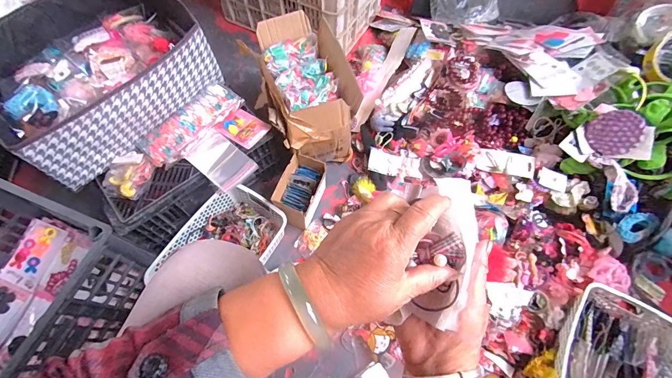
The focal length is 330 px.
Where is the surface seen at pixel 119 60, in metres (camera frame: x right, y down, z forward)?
(-0.467, -0.278, 0.685)

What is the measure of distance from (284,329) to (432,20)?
1089 mm

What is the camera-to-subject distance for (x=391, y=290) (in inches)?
9.62

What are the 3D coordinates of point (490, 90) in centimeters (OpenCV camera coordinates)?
(42.2, -26.9, 91.2)

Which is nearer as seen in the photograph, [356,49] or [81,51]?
[81,51]

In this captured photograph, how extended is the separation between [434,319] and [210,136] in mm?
627

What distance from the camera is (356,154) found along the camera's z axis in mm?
958

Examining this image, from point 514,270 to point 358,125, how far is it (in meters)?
0.54

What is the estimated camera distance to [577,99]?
818mm

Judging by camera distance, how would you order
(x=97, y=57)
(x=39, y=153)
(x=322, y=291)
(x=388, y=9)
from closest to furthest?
1. (x=322, y=291)
2. (x=39, y=153)
3. (x=97, y=57)
4. (x=388, y=9)

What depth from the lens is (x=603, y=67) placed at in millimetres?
843

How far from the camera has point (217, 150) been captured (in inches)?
28.36

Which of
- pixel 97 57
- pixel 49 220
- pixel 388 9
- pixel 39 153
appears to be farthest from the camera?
pixel 388 9

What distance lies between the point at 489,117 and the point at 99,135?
91.4 centimetres

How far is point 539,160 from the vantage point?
33.50 inches

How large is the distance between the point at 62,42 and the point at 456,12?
3.569ft

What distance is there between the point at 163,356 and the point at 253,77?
103.4 cm

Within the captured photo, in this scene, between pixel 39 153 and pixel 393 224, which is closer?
pixel 393 224

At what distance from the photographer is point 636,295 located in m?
0.81

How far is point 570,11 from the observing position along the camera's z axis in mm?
1073

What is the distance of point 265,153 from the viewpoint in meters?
0.81

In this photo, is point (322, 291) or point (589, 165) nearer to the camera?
point (322, 291)

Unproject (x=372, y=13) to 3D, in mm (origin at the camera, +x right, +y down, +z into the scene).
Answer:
(132, -638, 1190)
